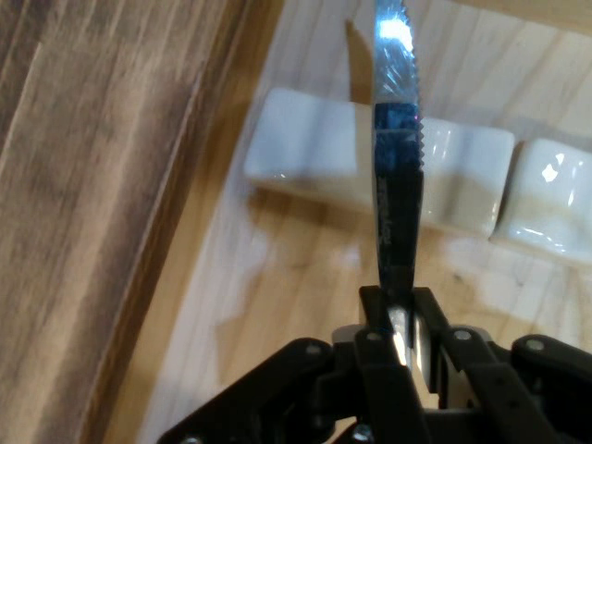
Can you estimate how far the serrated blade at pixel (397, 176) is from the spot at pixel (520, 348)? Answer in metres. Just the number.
0.055

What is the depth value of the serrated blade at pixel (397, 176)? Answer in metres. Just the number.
0.158

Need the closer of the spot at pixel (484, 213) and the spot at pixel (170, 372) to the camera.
spot at pixel (484, 213)

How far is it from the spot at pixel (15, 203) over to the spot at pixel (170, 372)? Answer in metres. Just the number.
0.129

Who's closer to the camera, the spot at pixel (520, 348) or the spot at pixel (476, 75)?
spot at pixel (520, 348)

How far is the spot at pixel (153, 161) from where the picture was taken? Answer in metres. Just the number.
0.147

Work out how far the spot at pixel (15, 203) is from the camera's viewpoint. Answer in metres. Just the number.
0.154

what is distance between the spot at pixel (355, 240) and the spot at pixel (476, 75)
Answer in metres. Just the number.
0.087

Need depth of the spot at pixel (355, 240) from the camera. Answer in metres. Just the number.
0.246

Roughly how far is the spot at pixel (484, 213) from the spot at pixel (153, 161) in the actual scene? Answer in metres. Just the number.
0.132

